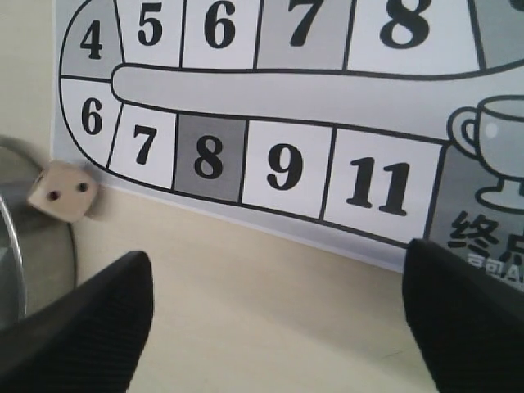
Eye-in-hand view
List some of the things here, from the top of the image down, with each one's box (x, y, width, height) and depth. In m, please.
1. metal bowl: [0, 146, 76, 183], 0.249 m
2. wooden dice: [27, 160, 71, 63], 0.248 m

